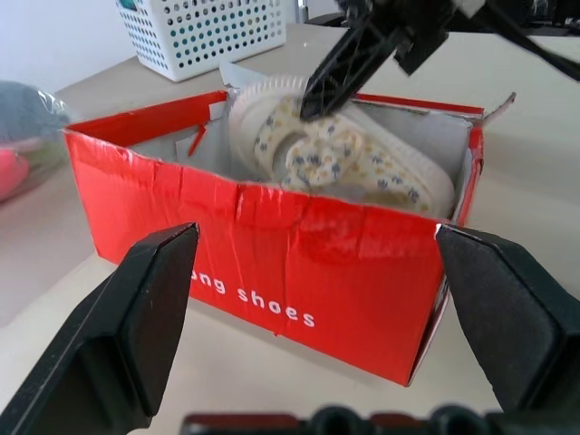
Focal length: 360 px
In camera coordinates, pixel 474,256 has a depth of 8.5 cm.
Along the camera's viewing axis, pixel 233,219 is 14.8 cm out.
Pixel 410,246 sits 12.0 cm from the camera.
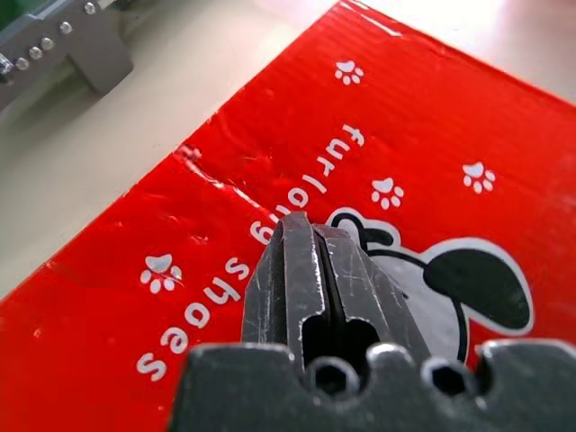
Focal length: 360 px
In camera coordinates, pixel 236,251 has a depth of 11.3 cm.
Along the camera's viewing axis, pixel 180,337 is 10.3 cm out.
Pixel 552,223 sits 11.8 cm from the camera.
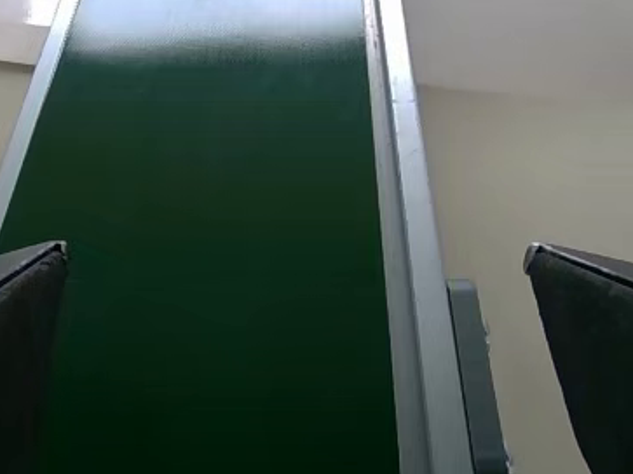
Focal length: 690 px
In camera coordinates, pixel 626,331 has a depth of 8.3 cm.
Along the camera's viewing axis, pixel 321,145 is 16.4 cm out.
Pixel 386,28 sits 19.1 cm from the camera.
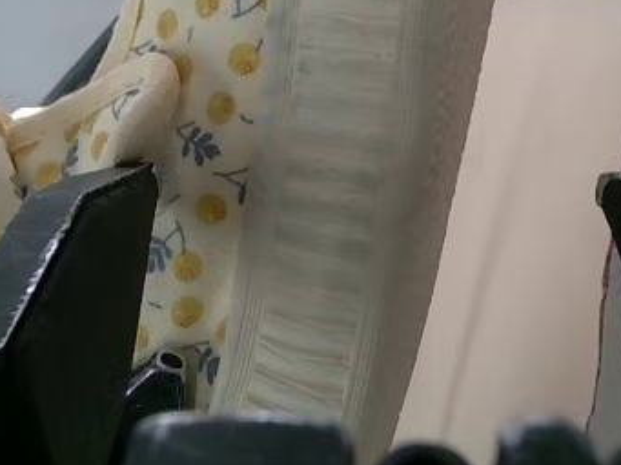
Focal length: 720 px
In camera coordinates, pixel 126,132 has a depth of 11.8 cm.
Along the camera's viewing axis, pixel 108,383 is 7.9 cm out.
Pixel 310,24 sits 10.1 cm from the camera.
